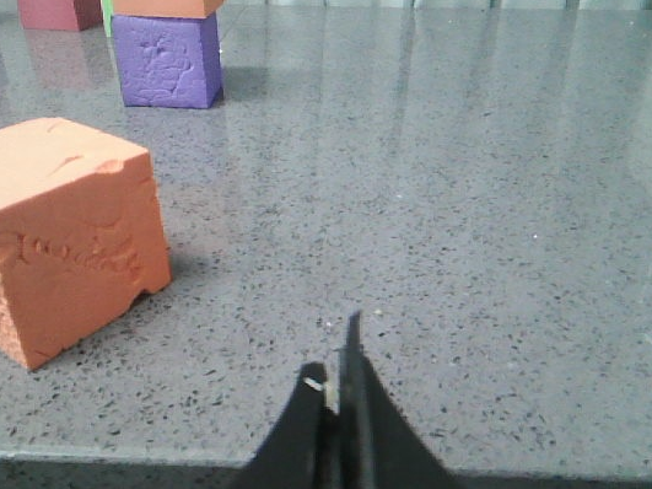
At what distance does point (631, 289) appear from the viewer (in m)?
0.25

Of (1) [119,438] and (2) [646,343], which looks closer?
(1) [119,438]

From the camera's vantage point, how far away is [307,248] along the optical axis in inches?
10.65

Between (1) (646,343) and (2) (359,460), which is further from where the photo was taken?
(1) (646,343)

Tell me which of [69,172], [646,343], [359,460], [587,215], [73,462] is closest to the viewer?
[359,460]

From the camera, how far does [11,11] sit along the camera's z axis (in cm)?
66.3

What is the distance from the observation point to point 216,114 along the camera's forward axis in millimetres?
409

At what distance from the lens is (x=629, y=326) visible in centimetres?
22.8

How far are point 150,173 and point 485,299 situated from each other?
5.40 inches

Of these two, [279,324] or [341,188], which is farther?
[341,188]

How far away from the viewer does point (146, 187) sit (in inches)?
8.67

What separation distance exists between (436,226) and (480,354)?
8.8cm

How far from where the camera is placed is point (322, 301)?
238 mm

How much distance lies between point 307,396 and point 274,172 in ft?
0.81

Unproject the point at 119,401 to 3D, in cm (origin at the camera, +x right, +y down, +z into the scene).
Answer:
(-6.6, 5.0, 19.5)

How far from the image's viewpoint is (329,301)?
0.781 ft

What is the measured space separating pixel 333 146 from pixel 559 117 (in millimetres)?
162

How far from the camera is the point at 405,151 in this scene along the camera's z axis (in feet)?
1.19

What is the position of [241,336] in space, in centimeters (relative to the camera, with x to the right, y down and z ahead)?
(-3.1, 3.3, 22.1)

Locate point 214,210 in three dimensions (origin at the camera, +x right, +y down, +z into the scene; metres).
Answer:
(-0.055, -0.017, 0.299)

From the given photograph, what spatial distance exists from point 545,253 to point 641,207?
0.246ft

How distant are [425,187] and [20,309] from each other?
0.20m

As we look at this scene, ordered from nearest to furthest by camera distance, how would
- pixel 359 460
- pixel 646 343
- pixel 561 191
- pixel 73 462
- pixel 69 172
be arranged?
1. pixel 359 460
2. pixel 73 462
3. pixel 69 172
4. pixel 646 343
5. pixel 561 191
